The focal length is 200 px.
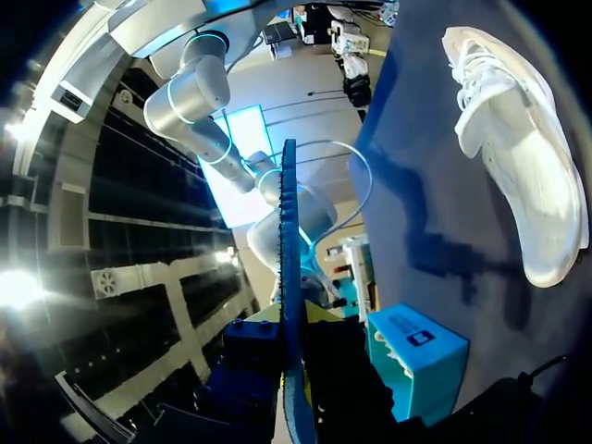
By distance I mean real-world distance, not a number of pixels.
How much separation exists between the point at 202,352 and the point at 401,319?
4.61 m

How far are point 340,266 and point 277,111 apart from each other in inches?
76.62

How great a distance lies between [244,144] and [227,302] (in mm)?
4522

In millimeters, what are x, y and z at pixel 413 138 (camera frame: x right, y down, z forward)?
(265, -197, 346)

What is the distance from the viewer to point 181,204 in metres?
4.05

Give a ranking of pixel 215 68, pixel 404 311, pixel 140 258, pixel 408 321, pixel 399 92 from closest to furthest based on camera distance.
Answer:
1. pixel 215 68
2. pixel 399 92
3. pixel 408 321
4. pixel 404 311
5. pixel 140 258

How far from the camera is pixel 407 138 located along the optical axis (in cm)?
36.8

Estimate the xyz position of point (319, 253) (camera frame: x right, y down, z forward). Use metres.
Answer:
(0.287, 0.309, 2.191)

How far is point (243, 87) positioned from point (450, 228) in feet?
9.01

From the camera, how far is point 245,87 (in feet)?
6.77

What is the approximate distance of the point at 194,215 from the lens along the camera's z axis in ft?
14.44

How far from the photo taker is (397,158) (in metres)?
0.45

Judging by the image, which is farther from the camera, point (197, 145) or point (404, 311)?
point (404, 311)

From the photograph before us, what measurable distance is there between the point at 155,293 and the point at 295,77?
4.28 meters

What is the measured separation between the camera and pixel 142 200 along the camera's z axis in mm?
3004

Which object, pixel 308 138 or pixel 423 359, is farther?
pixel 308 138

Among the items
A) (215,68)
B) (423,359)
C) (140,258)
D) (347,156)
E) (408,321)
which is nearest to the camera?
(423,359)

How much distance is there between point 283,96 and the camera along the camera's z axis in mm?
2053

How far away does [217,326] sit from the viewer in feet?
13.78

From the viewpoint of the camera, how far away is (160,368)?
227.1 cm

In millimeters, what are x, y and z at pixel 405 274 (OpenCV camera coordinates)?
(352, 151, 535)

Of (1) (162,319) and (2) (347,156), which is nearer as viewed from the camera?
(2) (347,156)

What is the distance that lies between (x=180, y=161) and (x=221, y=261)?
290.0cm
